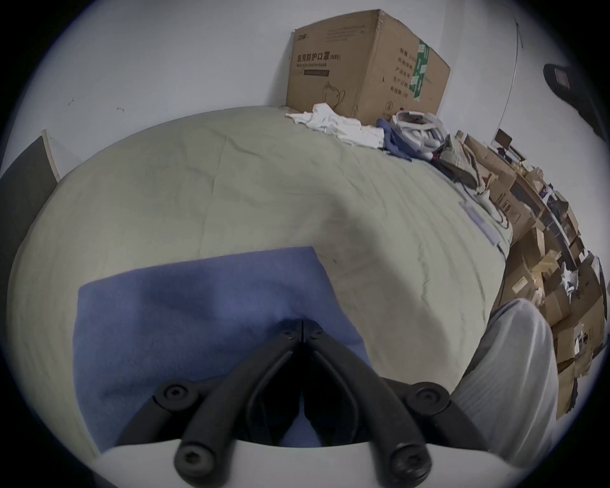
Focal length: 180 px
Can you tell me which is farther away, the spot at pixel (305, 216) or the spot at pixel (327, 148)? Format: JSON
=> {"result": "spot at pixel (327, 148)"}
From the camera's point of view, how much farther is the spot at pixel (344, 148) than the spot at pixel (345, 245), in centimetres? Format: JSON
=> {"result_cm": 20.3}
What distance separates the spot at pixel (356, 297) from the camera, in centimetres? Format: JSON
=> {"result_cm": 16.0}
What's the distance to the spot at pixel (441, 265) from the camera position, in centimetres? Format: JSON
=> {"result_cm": 20.0}
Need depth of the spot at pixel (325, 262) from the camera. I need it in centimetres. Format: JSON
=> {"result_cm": 18.0}
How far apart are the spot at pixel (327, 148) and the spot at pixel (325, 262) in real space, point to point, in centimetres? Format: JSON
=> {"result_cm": 31.6}
